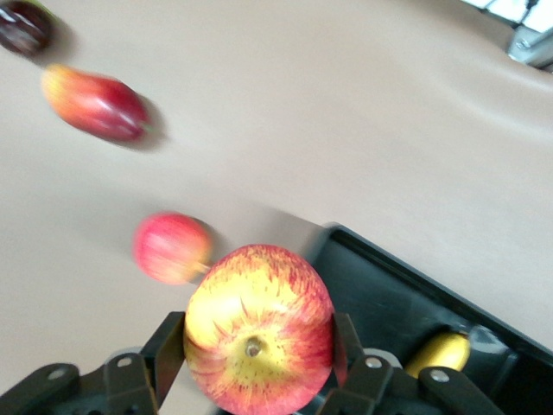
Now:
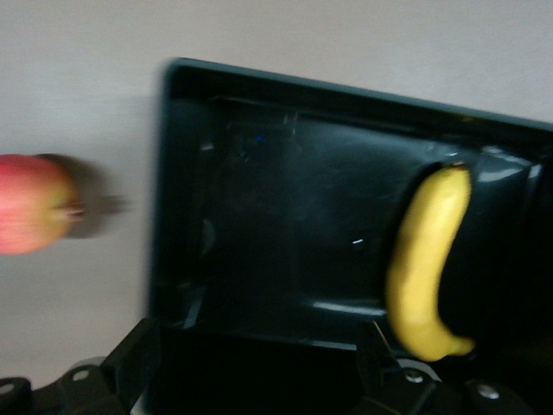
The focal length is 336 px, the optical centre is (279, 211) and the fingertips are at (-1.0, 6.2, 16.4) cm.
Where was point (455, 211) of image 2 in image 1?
[456, 365]
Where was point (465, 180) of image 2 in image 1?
[465, 346]
